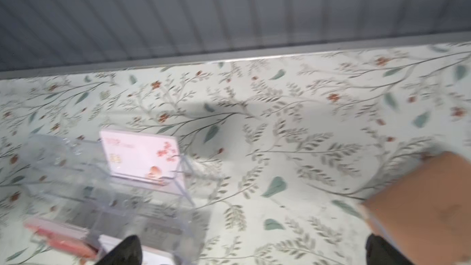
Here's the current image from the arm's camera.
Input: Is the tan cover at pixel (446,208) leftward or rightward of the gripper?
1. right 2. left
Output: 1.
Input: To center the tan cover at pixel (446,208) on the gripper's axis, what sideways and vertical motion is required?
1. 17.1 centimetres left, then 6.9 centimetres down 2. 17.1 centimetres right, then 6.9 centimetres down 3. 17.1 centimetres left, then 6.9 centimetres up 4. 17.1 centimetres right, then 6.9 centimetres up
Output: 2.
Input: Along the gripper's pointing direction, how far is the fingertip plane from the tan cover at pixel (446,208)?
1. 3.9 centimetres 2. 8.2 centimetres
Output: 2.
